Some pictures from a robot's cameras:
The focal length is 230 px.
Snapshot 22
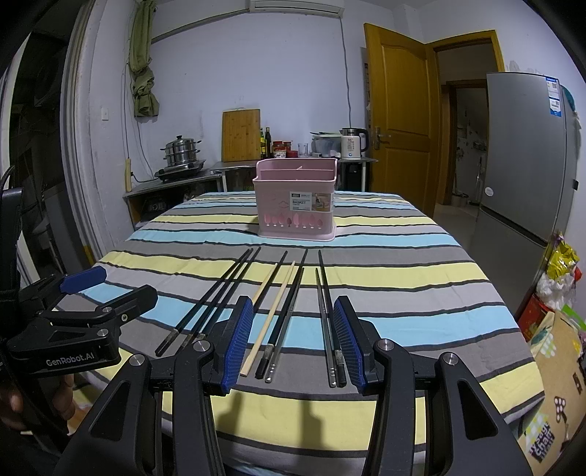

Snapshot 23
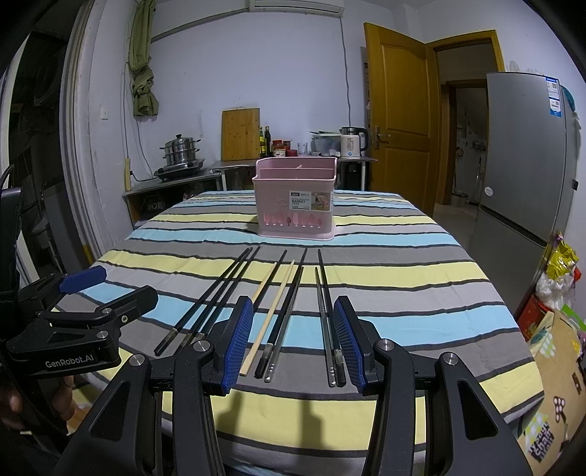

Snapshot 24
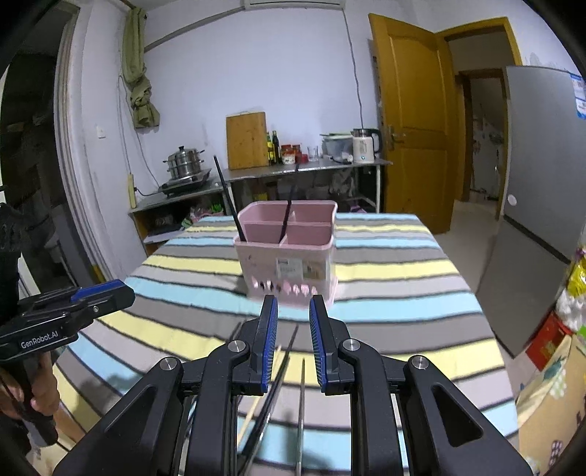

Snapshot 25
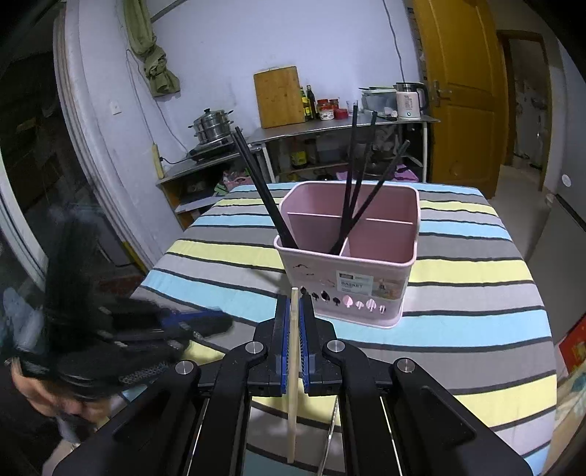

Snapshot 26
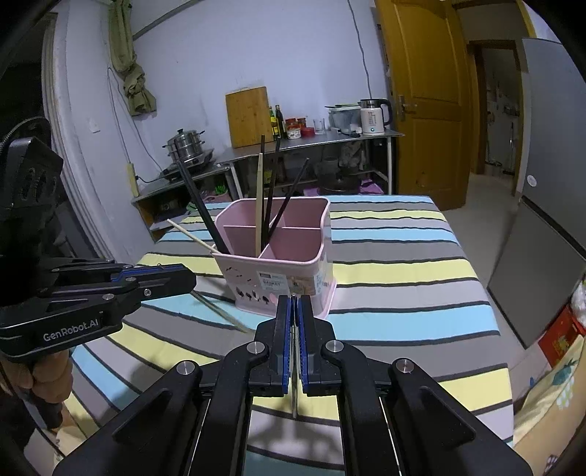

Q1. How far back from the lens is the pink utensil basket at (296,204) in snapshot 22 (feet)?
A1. 1.3

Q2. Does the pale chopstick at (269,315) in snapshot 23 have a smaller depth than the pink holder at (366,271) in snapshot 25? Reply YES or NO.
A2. NO

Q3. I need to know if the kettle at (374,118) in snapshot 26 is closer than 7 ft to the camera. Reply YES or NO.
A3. YES

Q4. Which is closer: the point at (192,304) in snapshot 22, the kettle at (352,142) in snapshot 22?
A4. point at (192,304) in snapshot 22

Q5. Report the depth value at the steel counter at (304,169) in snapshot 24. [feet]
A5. 4.4

